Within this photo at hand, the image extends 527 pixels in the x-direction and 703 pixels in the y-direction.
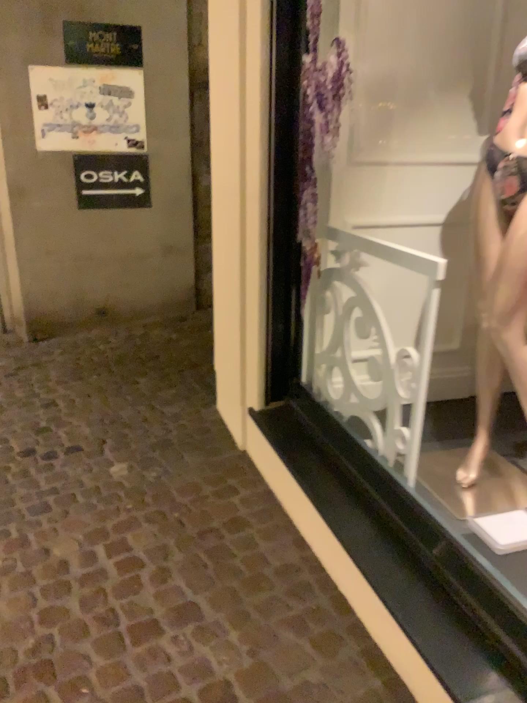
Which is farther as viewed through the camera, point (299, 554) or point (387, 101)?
point (387, 101)

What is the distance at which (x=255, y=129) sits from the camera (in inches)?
90.6

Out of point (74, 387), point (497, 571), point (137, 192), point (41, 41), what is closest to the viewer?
point (497, 571)

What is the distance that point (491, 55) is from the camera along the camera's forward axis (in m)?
2.22

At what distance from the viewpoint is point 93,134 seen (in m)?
4.37

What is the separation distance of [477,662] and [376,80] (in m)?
1.85

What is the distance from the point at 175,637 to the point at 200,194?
3831 mm

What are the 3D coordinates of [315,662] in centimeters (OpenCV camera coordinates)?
(14, 85, 158)

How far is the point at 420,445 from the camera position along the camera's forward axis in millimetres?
2852

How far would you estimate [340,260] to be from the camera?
7.07 feet

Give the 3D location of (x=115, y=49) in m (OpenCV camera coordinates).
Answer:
(-1.06, -2.12, 4.24)

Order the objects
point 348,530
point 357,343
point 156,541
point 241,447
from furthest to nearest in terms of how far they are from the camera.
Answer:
point 241,447
point 357,343
point 156,541
point 348,530

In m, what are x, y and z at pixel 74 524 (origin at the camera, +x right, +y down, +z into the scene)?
(-0.72, 0.69, 2.26)

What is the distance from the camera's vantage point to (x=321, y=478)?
6.74ft

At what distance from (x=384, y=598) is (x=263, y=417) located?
1.05 m

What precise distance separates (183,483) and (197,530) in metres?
0.35

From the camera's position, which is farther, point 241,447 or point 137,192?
point 137,192

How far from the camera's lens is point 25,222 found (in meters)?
4.39

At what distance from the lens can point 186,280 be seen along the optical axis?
4973 mm

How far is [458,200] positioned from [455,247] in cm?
19

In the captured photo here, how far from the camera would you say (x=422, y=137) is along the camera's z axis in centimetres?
225

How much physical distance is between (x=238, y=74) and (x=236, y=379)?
1.29 m

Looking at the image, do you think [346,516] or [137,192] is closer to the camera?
[346,516]
